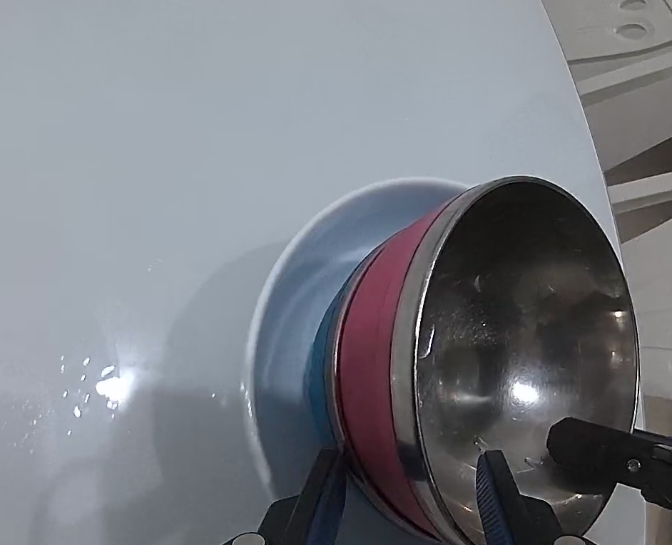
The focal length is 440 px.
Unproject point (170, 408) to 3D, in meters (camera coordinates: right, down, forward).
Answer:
(-0.057, 0.043, 0.136)

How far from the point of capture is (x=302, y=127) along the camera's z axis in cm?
19.6

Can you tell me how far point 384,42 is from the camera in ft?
0.807

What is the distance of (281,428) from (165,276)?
68 millimetres

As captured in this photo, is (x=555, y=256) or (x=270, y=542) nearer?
(x=270, y=542)

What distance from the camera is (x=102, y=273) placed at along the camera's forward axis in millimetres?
142

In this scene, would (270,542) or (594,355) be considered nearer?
(270,542)

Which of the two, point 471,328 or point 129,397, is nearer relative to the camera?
point 129,397

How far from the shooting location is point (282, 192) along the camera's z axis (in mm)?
181

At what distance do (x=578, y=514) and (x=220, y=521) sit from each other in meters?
0.130

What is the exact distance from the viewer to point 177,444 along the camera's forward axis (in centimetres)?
13.3

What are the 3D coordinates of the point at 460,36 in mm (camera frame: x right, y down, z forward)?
(82, -180, 288)

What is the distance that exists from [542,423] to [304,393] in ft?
0.316

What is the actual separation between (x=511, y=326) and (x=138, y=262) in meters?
0.145

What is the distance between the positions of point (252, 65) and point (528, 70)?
9.17 inches

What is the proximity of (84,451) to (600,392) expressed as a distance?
7.85 inches

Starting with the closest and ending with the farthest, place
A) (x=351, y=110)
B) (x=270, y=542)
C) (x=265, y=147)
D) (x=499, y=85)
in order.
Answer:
(x=270, y=542) → (x=265, y=147) → (x=351, y=110) → (x=499, y=85)

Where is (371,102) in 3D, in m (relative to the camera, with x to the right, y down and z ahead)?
(0.015, -0.091, 0.221)

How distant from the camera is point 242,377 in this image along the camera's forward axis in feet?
0.479

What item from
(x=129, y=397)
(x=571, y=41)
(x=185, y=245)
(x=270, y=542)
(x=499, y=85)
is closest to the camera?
(x=270, y=542)

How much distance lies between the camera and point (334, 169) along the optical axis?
0.195 meters

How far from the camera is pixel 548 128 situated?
294 millimetres

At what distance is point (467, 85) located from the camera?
26.7cm
